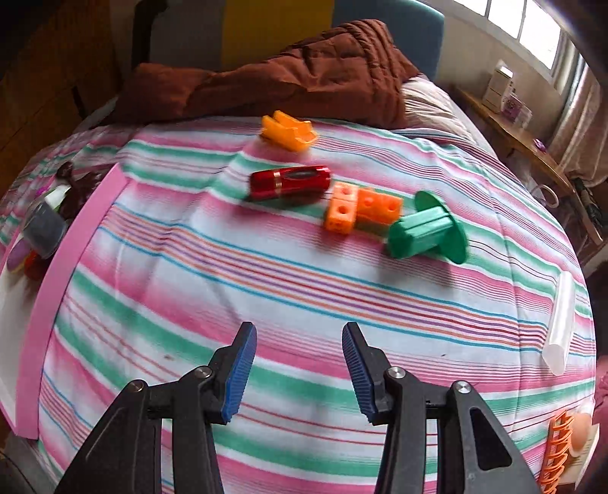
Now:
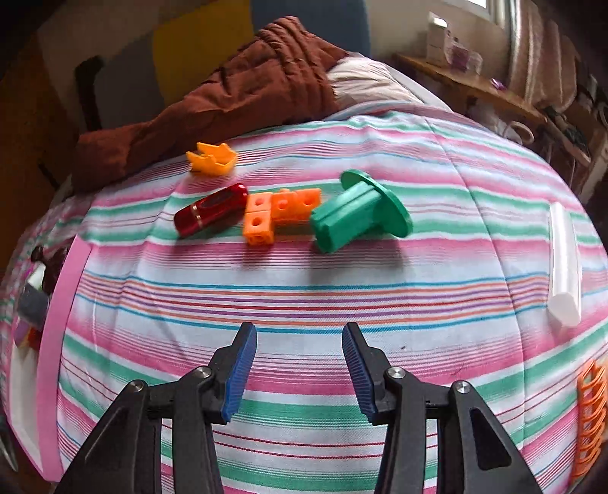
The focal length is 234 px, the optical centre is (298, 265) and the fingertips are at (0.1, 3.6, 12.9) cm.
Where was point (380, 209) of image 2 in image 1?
[449, 235]
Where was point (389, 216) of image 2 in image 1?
[453, 242]
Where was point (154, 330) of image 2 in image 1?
[203, 290]
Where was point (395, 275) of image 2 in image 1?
[445, 293]
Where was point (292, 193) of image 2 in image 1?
[378, 194]
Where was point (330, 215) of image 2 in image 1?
[415, 227]
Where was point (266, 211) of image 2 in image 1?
[352, 203]
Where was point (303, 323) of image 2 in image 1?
[368, 316]
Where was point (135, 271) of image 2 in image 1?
[187, 220]
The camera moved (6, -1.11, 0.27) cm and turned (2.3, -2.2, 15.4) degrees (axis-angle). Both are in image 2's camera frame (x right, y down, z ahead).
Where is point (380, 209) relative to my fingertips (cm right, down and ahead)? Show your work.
In image 1: (449, 235)
Lens distortion: too large to triangulate
Estimated depth ≈ 15.7 cm
Right of the camera ≈ 5.9 cm
Down from the camera ≈ -4.0 cm
Offset = (right, down, depth) - fingertips = (5.9, -4.0, 15.7) - (0.1, 3.6, 12.9) = (5.8, -7.6, 2.8) cm
If I closed now, would that point be between the fingertips? no
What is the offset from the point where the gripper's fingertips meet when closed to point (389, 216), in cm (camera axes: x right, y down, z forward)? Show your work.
In image 1: (453, 242)
Lens distortion: too large to triangulate
Estimated depth ≈ 15.8 cm
Right of the camera ≈ 6.6 cm
Down from the camera ≈ -3.6 cm
Offset = (right, down, depth) - fingertips = (6.6, -3.6, 15.8) - (0.1, 3.6, 12.9) = (6.5, -7.2, 2.9) cm
If I closed now, would that point be between the fingertips? no
